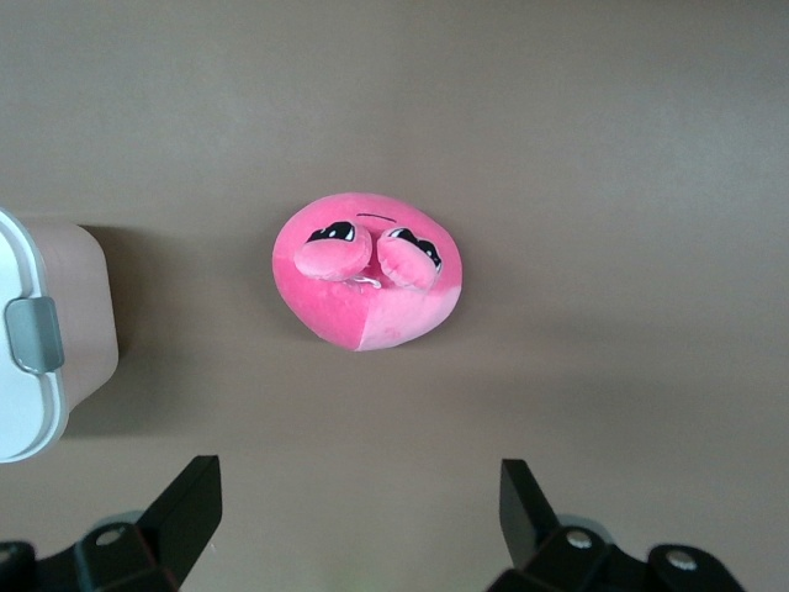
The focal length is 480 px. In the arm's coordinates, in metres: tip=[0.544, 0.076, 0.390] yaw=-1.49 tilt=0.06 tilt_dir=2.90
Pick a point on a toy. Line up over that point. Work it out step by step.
Toy: pixel (367, 271)
Going straight down, the gripper lands at: (388, 312)
Gap right in the picture ≈ -0.016 m
Gap up in the picture ≈ 0.038 m
Picture right, in the arm's axes = (cos(yaw), sin(yaw)) = (cos(-1.49), sin(-1.49)) = (0.081, -0.997)
Picture up, in the arm's axes = (-sin(yaw), cos(yaw)) = (0.997, 0.081)
Move = gap right * picture right + gap up * picture up = -0.016 * (0.081, -0.997) + 0.038 * (0.997, 0.081) = (0.037, 0.019) m
Target = tip + move = (0.544, 0.076) + (0.037, 0.019) = (0.581, 0.095) m
Distance to move = sqrt(0.037^2 + 0.019^2) = 0.042 m
Lined up to begin with (within 0.02 m)? 0.042 >= 0.02, so no
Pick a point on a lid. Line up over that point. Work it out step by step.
Lid: pixel (33, 410)
Going straight down, the gripper lands at: (388, 312)
Gap right in the picture ≈ -0.318 m
Gap up in the picture ≈ -0.081 m
Picture right, in the arm's axes = (cos(yaw), sin(yaw)) = (cos(-1.49), sin(-1.49)) = (0.081, -0.997)
Picture up, in the arm's axes = (-sin(yaw), cos(yaw)) = (0.997, 0.081)
Move = gap right * picture right + gap up * picture up = -0.318 * (0.081, -0.997) + (-0.081) * (0.997, 0.081) = (-0.107, 0.310) m
Target = tip + move = (0.544, 0.076) + (-0.107, 0.310) = (0.437, 0.386) m
Distance to move = sqrt((-0.107)^2 + 0.310^2) = 0.328 m
Lined up to begin with (within 0.02 m)? 0.328 >= 0.02, so no
